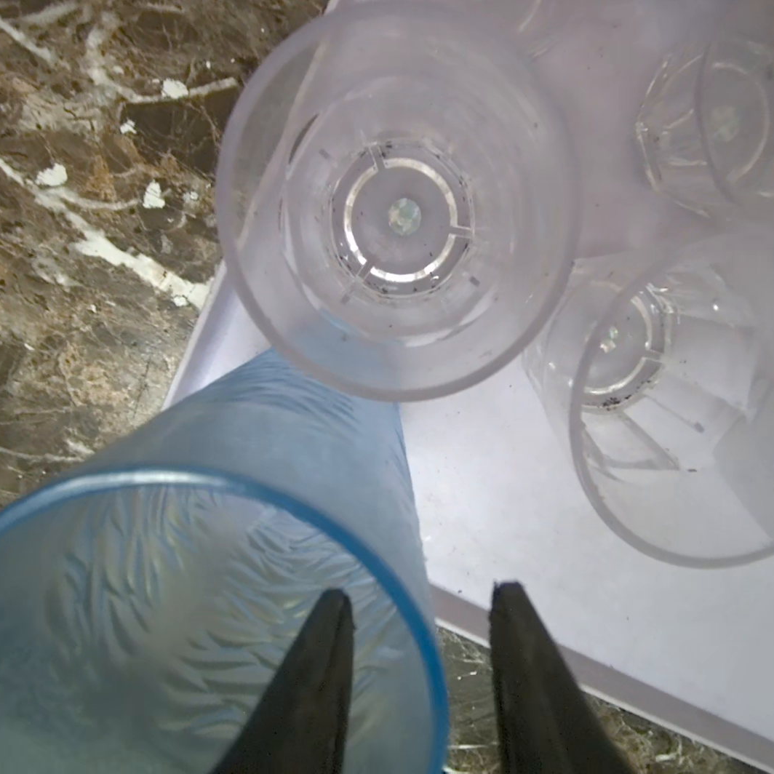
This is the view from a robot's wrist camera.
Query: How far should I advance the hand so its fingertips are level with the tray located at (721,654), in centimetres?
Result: About 8.7 cm.
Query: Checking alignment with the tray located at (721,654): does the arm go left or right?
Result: My answer: right.
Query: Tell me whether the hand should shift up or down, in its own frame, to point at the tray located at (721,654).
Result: Move the gripper down.
